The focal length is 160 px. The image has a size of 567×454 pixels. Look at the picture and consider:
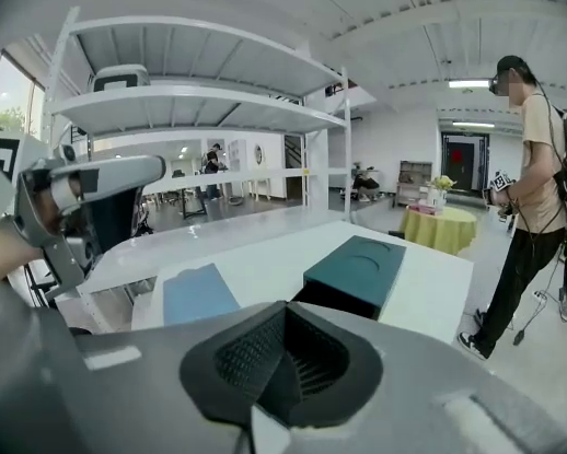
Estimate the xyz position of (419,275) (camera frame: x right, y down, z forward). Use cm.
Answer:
(35.1, 12.8, 34.8)

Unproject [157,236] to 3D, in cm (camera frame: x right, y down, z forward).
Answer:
(-91.4, 7.6, 104.2)

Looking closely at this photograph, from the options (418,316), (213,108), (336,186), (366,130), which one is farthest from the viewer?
(336,186)

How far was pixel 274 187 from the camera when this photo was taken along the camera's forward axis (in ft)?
13.60

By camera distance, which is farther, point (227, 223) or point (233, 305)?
point (227, 223)

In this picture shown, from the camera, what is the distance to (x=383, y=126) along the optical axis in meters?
3.63

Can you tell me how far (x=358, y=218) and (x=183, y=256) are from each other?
2.77 metres

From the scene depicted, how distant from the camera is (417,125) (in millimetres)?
3001

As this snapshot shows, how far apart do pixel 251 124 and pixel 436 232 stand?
1613mm

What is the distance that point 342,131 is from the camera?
4505mm

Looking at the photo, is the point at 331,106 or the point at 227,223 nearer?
the point at 227,223

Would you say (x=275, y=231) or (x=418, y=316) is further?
(x=275, y=231)

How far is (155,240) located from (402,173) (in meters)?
5.06

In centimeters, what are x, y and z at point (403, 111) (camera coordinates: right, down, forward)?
(304.6, -295.3, 310.8)

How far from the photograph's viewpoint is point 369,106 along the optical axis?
3312 mm

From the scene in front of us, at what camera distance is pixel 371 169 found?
13.589ft

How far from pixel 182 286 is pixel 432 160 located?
503.1cm

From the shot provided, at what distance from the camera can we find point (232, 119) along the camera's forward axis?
3.432 ft

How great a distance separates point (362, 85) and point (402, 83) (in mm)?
1022

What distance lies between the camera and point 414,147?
3258 millimetres

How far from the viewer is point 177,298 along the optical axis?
322 mm

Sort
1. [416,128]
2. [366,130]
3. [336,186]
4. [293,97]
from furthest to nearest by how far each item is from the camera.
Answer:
[336,186], [366,130], [416,128], [293,97]

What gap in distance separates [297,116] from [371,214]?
2.79m
